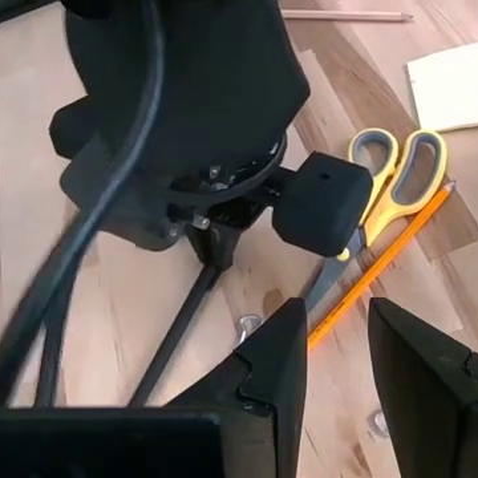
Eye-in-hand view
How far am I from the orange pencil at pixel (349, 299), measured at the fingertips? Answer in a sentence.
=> The Euclidean distance from the gripper fingertips to the orange pencil at pixel (349, 299) is 17.7cm.
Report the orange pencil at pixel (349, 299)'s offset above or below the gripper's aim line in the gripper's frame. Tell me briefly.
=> It's 8.1cm down in the gripper's frame.
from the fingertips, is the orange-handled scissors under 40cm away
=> Yes.
